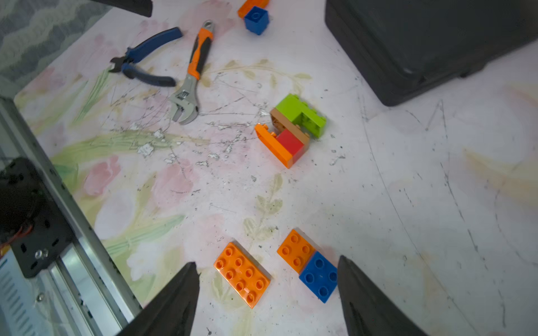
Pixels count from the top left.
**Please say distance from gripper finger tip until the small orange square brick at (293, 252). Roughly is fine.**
About 131mm

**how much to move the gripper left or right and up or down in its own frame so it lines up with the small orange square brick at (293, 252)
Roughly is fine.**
Right: 30mm and down: 92mm

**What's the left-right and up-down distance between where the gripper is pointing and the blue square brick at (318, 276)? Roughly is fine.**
Right: 51mm and down: 89mm

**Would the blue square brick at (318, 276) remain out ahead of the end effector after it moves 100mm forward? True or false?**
False

